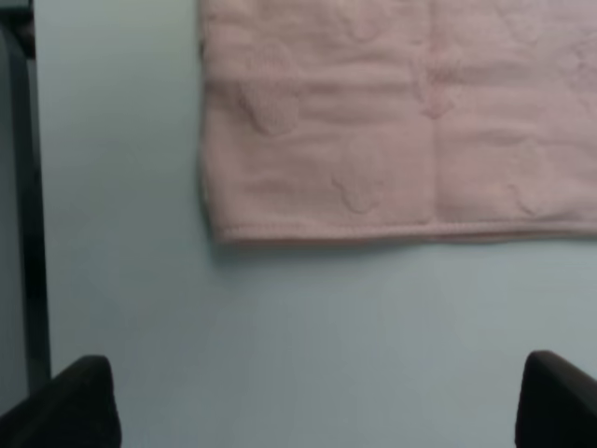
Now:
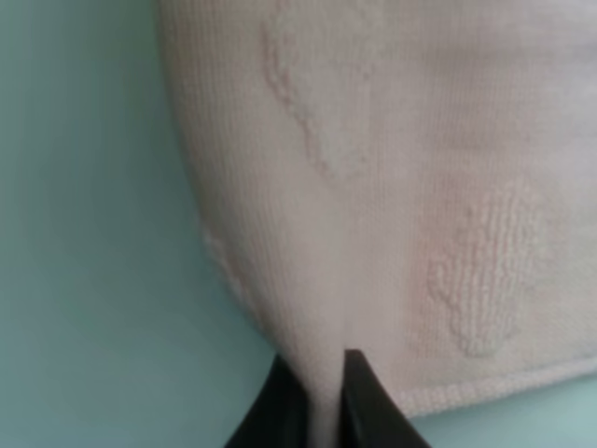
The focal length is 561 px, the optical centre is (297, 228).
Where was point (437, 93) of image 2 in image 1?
[323, 108]
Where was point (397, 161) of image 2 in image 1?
[305, 135]
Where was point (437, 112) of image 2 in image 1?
[323, 116]
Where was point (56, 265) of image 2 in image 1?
[138, 174]
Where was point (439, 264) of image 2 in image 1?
[322, 184]
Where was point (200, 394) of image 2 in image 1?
[199, 250]
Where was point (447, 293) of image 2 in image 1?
[325, 197]
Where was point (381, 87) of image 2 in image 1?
[298, 102]
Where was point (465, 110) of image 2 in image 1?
[335, 117]
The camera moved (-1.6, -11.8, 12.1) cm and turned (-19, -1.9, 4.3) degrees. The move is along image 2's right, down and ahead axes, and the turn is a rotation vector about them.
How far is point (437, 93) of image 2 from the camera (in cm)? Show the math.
Match in image 1: (323, 108)
Lens distortion: small
Corrected for the turn = (323, 108) rotated by (19, 1.9, -4.3) degrees = (329, -113)
Parallax in y = -113 - 93 = -206 px
Pixels from centre = -113 - 228 = -341 px
Depth = (focal length * move down - pixels from centre * move ahead) / parallax = (561 * (-11.8) - (-341) * 12.1) / (-206) = (-6619.8 - (-4126.1)) / (-206) = -2493.7 / (-206) = 12.1 cm
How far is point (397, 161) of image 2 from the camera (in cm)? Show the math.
Match in image 1: (305, 135)
Lens distortion: small
Corrected for the turn = (305, 135) rotated by (19, 1.9, -4.3) degrees = (310, -77)
Parallax in y = -77 - 161 = -238 px
Pixels from centre = -77 - 228 = -305 px
Depth = (focal length * move down - pixels from centre * move ahead) / parallax = (561 * (-11.8) - (-305) * 12.1) / (-238) = (-6619.8 - (-3690.5)) / (-238) = -2929.3 / (-238) = 12.3 cm
